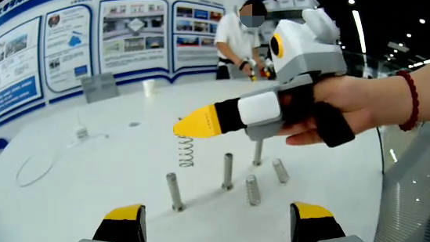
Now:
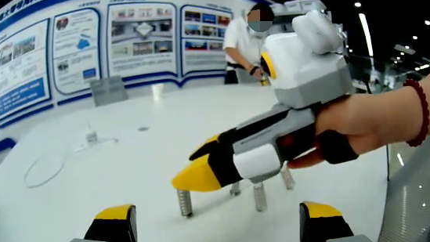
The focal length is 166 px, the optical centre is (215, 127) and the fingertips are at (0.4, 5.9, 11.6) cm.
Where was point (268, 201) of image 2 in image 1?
[261, 195]
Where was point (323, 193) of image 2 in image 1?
[317, 186]
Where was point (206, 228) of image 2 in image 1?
[198, 222]
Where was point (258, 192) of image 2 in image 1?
[251, 186]
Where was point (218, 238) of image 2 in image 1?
[211, 232]
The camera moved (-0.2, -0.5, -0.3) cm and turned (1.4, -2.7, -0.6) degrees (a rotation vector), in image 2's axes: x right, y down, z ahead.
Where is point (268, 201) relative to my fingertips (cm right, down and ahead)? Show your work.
Match in image 1: (261, 195)
Lens distortion: too large to triangulate
Depth ≈ 22.2 cm
Right of the camera ≈ 7.9 cm
Down from the camera ≈ 11.0 cm
Offset = (right, down, depth) - fingertips = (7.9, 11.0, 22.2) - (0.4, 5.9, 11.6) = (7.5, 5.1, 10.6) cm
Would the fingertips close on that exact spot? no
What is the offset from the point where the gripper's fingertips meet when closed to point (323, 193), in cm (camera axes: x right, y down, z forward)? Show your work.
Match in image 1: (317, 186)
Lens distortion: too large to triangulate
Depth ≈ 21.9 cm
Right of the camera ≈ 18.0 cm
Down from the camera ≈ 10.9 cm
Offset = (right, down, depth) - fingertips = (18.0, 10.9, 21.9) - (0.4, 5.9, 11.6) = (17.6, 5.0, 10.3) cm
Would the fingertips close on that exact spot? no
